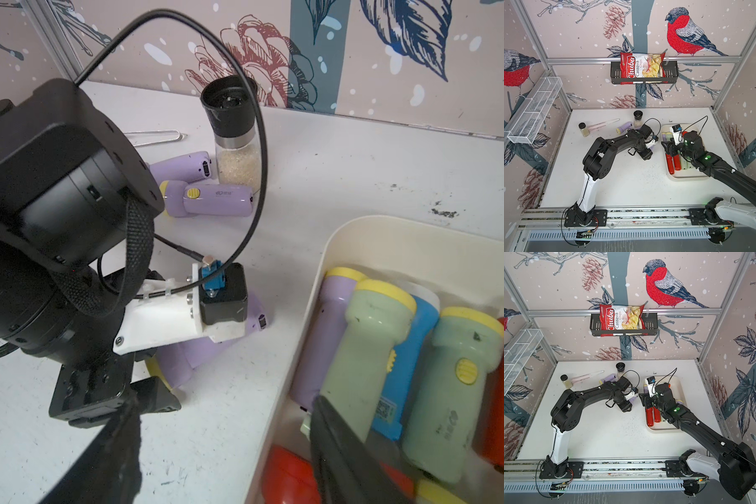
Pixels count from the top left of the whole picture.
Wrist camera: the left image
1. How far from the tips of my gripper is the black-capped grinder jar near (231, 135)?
about 28.3 cm
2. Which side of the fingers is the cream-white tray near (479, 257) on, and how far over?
right: 21.2 cm
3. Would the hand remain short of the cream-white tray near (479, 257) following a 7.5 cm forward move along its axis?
yep
